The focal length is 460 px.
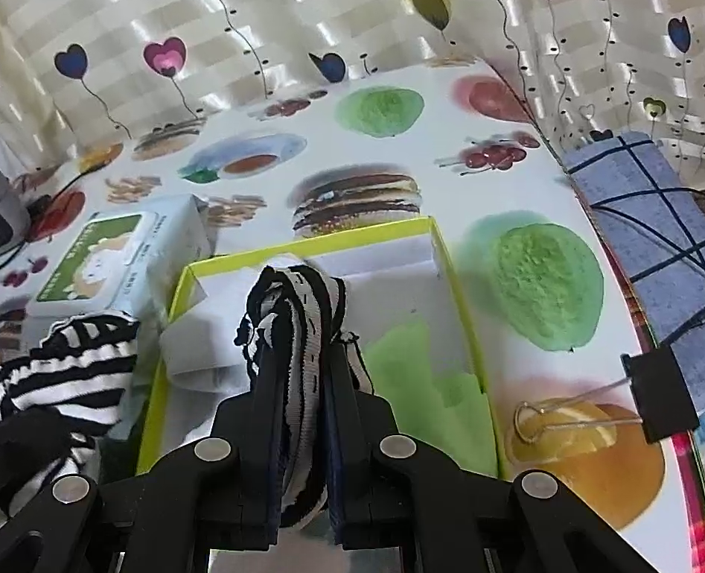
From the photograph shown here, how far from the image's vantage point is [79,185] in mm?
458

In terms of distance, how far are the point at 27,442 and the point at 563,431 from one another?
8.36 inches

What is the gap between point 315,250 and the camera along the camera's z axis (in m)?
0.265

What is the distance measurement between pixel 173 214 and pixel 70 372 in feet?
0.574

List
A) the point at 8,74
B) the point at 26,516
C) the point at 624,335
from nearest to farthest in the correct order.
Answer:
the point at 26,516
the point at 624,335
the point at 8,74

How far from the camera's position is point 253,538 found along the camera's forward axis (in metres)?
0.068

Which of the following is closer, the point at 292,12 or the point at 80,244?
the point at 80,244

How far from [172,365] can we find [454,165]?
0.243 meters

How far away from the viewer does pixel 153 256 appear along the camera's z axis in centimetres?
24.4

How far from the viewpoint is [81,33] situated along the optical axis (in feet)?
1.351

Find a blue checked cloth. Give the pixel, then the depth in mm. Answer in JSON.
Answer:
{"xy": [673, 249], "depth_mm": 432}

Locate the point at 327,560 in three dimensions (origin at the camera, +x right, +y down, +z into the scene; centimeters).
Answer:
(-0.5, 8.3, 12.1)

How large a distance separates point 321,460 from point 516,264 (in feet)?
0.628

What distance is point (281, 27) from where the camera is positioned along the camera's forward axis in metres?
0.462

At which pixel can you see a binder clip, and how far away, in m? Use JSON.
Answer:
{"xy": [665, 391], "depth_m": 0.186}

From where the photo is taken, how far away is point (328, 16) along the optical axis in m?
0.448

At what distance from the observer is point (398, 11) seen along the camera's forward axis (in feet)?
1.511

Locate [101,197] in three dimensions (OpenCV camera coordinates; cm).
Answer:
(-26.4, -9.1, 42.6)

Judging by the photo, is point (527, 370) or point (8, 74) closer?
point (527, 370)

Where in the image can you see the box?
[301,252]
